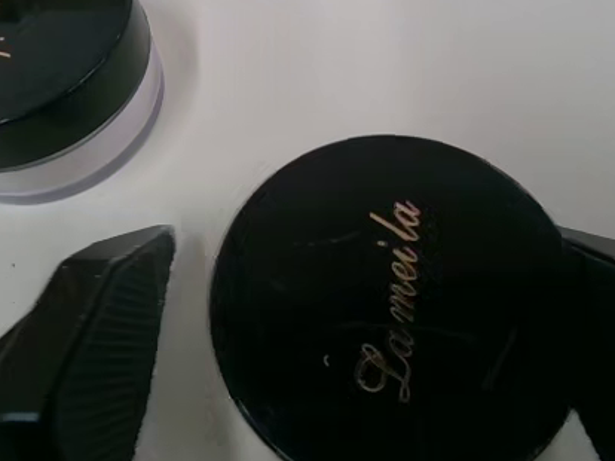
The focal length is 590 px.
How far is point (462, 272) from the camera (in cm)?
8.3
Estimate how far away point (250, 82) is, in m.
0.131
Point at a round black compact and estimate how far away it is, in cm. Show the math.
Position in the image: (386, 272)
Opposite edges: (211, 324), (540, 317)
Apparent span = √((540 − 211)² + (324 − 317)²) = 329 px
True span ≈ 4.6 cm
Depth = focal length × true span / apparent span = 590 × 4.6 / 329 = 8.2 cm
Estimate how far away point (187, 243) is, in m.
0.112
